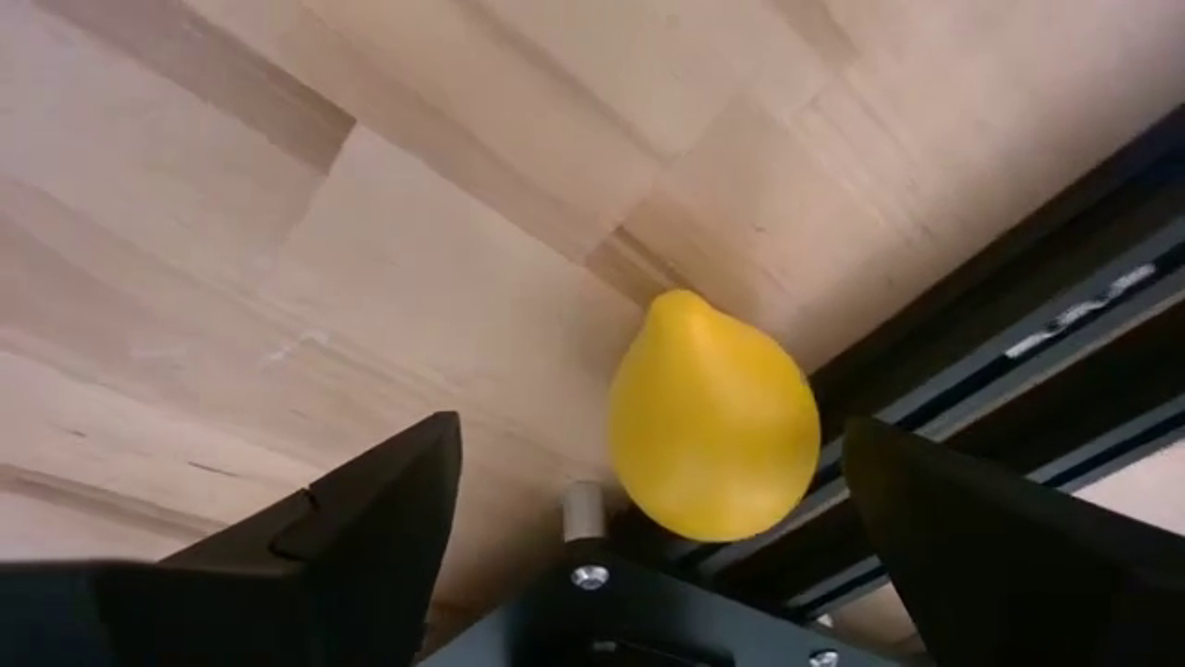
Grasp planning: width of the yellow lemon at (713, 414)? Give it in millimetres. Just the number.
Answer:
45
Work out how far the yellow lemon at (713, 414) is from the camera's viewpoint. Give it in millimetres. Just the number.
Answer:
114
